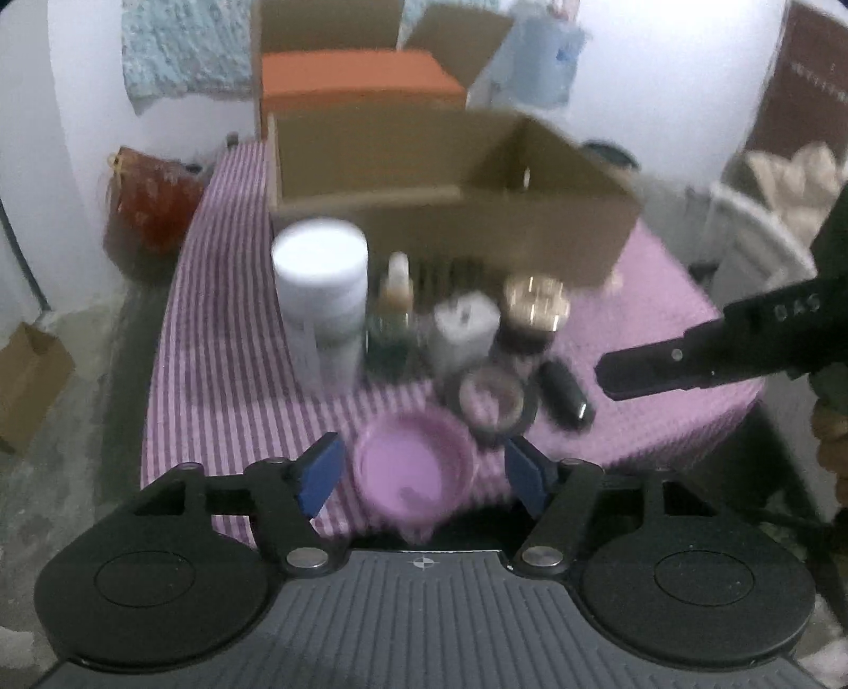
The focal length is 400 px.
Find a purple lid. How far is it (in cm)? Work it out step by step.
Location: (414, 477)
Edge pixels: (354, 481), (476, 460)
Apparent span = sqrt((476 - 354)**2 + (481 - 460)**2) = 124 px
Actual span ~ 7.5 cm
Depth = focal length * actual span / apparent span = 400 * 7.5 / 124 = 24.2 cm
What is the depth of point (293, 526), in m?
0.070
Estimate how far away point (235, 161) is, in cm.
47.5
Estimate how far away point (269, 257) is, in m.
0.345
